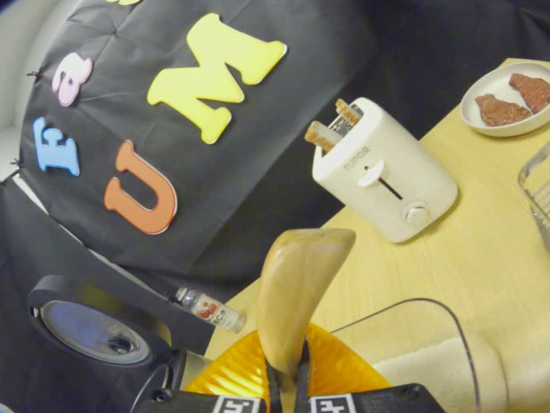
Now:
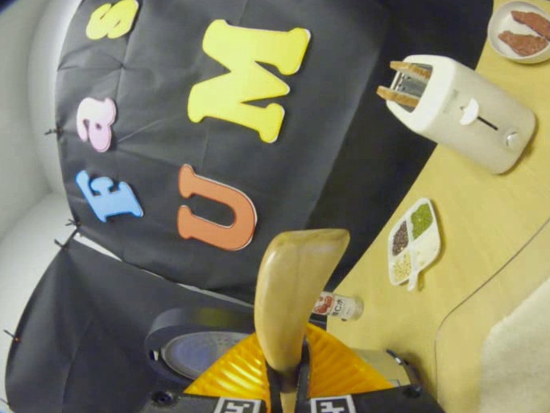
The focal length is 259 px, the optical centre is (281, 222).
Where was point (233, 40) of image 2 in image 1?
[215, 37]
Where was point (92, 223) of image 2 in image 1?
[32, 169]
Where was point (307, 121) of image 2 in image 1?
[248, 133]
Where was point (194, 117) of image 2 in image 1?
[151, 99]
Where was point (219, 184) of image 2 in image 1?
[151, 167]
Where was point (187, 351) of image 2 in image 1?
[64, 316]
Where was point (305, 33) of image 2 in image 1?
[282, 48]
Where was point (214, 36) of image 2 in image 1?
[201, 28]
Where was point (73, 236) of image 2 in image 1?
[13, 176]
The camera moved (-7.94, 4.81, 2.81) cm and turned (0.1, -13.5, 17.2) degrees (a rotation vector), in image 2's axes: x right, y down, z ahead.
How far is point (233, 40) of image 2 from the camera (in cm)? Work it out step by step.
Same point in image 1: (215, 37)
Lens distortion: too large to triangulate
Estimated depth ≈ 51.9 cm
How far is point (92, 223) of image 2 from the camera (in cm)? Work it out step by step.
Same point in image 1: (32, 169)
Lens distortion: too large to triangulate
Estimated depth ≈ 102.1 cm
